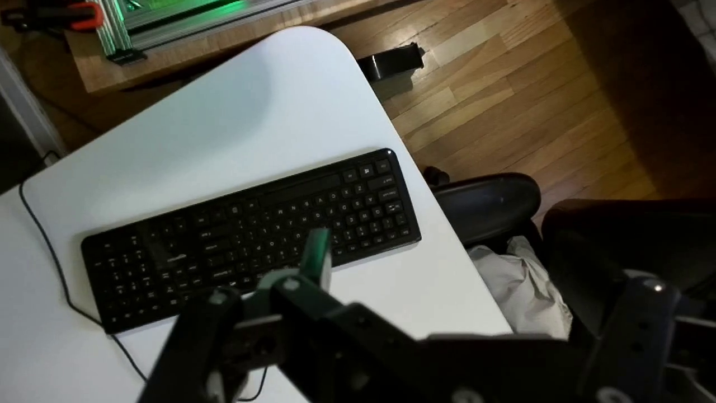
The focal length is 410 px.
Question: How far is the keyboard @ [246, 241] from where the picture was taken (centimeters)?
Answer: Approx. 56.4 cm

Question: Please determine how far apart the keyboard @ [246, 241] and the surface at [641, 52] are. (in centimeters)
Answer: Approx. 147.8 cm

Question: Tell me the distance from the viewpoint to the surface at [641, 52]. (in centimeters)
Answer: Approx. 138.0 cm

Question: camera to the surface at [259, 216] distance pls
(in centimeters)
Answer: Approx. 56.5 cm

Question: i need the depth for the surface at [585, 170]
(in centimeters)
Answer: Approx. 140.0 cm

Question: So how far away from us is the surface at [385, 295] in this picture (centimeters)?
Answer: Approx. 59.2 cm

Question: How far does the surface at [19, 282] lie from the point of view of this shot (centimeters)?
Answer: Approx. 57.6 cm

